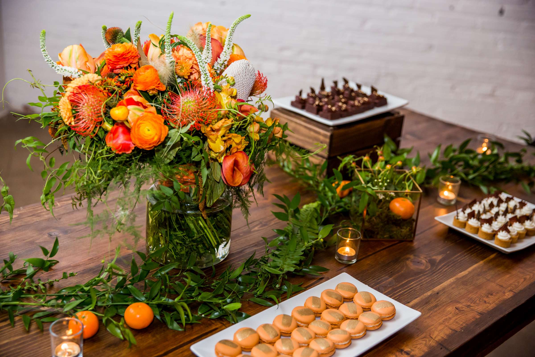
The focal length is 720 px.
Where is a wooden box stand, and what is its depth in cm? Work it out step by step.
Pixel: (340, 135)
Edge pixels: (288, 135), (400, 135)
Size in pixels = 400 − 288 = 112 px
True size ≈ 29.9 cm
Depth = focal length × true size / size in pixels = 720 × 29.9 / 112 = 192.2 cm
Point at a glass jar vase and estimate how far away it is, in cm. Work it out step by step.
Pixel: (190, 231)
Edge pixels: (146, 231), (229, 231)
Size in pixels = 229 − 146 = 83 px
True size ≈ 16.0 cm
Depth = focal length × true size / size in pixels = 720 × 16.0 / 83 = 138.8 cm
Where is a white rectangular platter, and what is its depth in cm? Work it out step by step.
Pixel: (352, 118)
Edge pixels: (275, 106), (408, 103)
Size in pixels = √((408 − 275)² + (106 − 103)²) = 133 px
True size ≈ 36.5 cm
Depth = focal length × true size / size in pixels = 720 × 36.5 / 133 = 197.6 cm
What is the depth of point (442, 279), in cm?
146.7
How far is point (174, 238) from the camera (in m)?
1.369
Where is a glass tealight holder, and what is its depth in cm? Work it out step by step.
Pixel: (347, 245)
Edge pixels: (345, 263), (350, 228)
Size in pixels = √((350 − 345)² + (263 − 228)²) = 35 px
True size ≈ 7.3 cm
Depth = focal length × true size / size in pixels = 720 × 7.3 / 35 = 150.2 cm
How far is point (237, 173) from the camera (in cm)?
129.1
